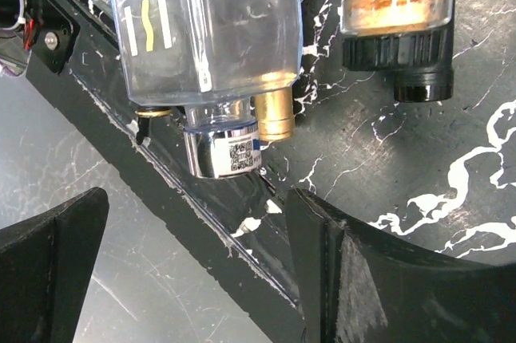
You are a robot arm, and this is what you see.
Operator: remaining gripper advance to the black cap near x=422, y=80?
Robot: 0.07 metres
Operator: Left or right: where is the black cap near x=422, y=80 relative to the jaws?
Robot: right
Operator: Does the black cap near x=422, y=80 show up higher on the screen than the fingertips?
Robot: yes
